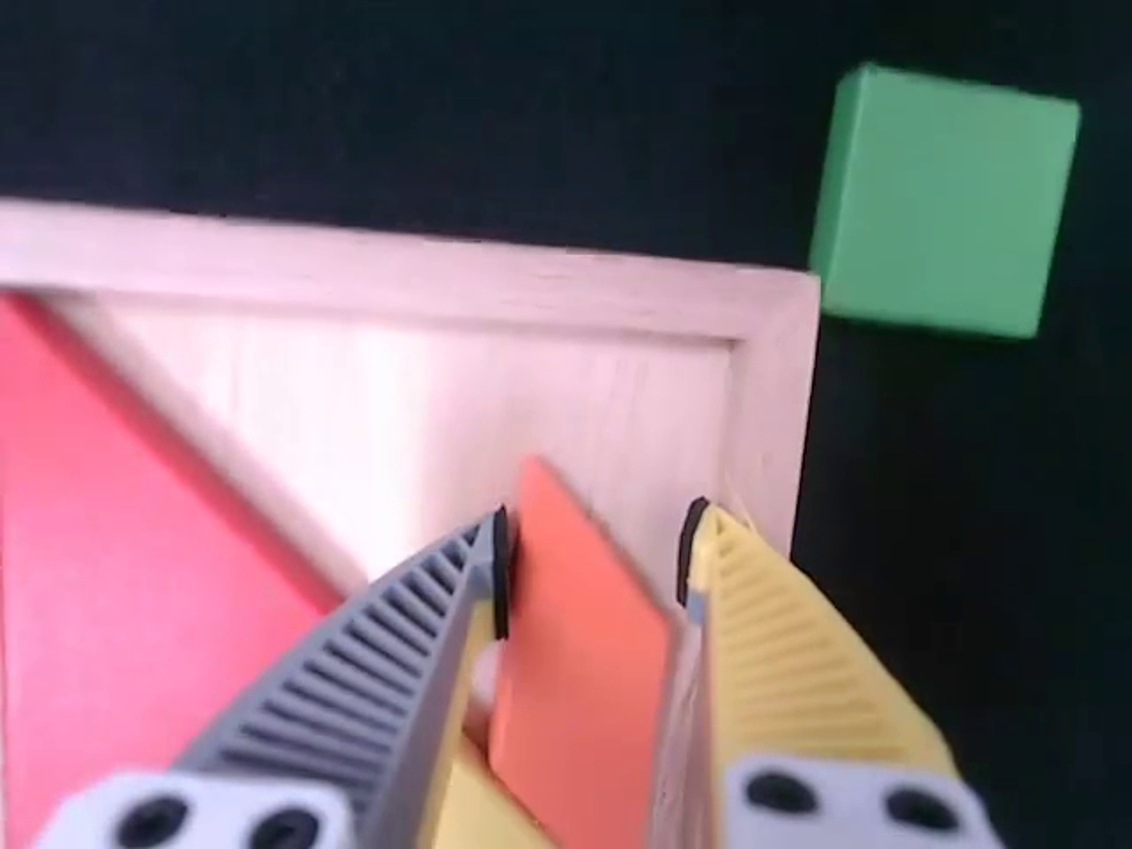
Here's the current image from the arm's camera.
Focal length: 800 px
How far is the green square from me, looking through this camera? (Unit: inches) Tell me briefly.
Answer:
It's 5 inches away.
what's the real distance the wooden tray @ (533, 292) to the red triangle @ (144, 586)
(Unit: inches) Tell me briefly.
Answer:
Somewhere around 3 inches.
0.9 inches of clearance, enough for the green square? (Y/N)
Answer:
N
